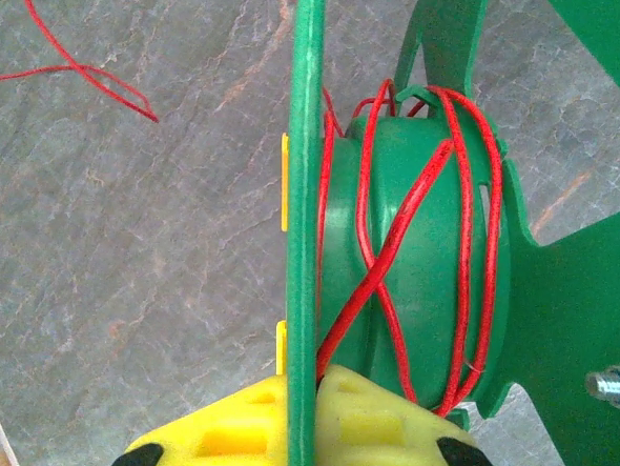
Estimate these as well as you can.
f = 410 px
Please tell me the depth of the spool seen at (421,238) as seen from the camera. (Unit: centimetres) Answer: 11.9 centimetres from the camera.
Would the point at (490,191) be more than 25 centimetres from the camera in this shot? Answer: No.
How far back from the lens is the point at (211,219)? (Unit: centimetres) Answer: About 35.3 centimetres from the camera.
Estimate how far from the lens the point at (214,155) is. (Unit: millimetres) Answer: Roughly 352 millimetres from the viewpoint.
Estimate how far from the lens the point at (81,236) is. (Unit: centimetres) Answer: Depth: 38.3 centimetres.
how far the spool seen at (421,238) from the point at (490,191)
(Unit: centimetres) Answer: It's about 2.7 centimetres.
